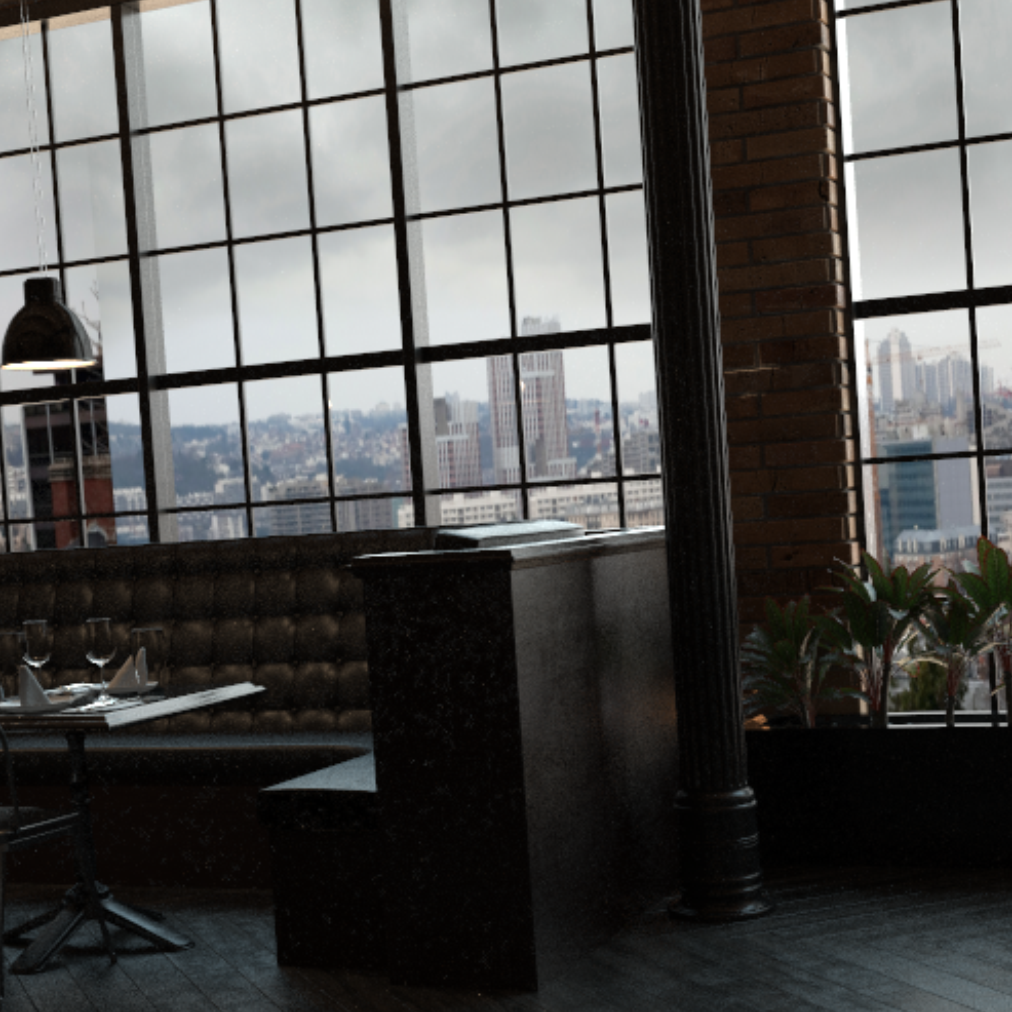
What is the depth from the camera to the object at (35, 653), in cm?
565.6
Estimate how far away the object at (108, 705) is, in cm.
527.5
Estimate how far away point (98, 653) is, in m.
5.477
